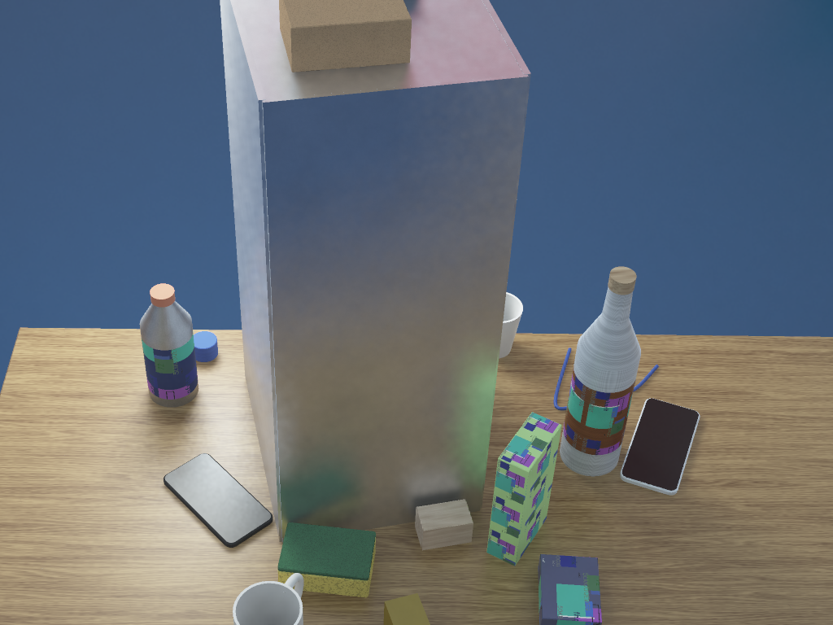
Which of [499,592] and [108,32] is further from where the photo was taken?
[108,32]

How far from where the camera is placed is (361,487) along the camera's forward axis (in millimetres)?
1520

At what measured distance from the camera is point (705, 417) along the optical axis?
1.738 m

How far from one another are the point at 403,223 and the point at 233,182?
1.102 feet

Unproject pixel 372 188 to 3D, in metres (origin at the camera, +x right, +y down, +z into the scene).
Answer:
(-0.042, -0.117, 1.235)

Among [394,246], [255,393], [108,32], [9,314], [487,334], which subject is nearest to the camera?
[394,246]

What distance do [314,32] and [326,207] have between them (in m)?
0.168

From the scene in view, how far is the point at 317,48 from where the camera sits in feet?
3.840

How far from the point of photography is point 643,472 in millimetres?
1649

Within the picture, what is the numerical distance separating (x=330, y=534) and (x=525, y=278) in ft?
5.007

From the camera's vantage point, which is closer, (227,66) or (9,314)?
(227,66)

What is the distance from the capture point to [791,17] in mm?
3921

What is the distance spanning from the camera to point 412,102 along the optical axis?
1181 millimetres

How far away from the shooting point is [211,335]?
1.779 m

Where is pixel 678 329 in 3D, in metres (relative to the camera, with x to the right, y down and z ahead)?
(0.573, 0.038, 2.857)

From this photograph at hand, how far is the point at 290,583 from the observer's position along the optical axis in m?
1.425

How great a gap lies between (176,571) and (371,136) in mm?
611

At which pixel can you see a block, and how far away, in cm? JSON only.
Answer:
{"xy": [443, 524], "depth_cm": 153.7}
